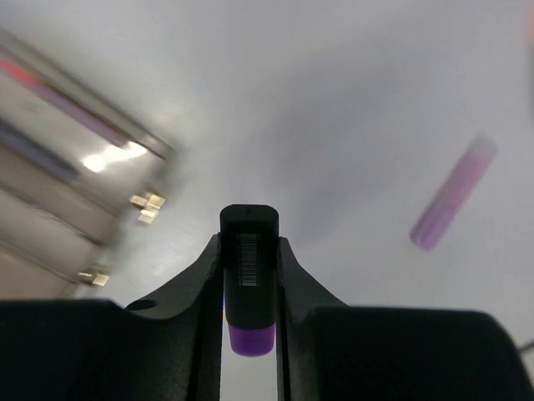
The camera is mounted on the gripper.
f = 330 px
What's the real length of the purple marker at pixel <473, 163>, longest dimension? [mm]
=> around 128 millimetres
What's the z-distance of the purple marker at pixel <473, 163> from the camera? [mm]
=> around 329 millimetres
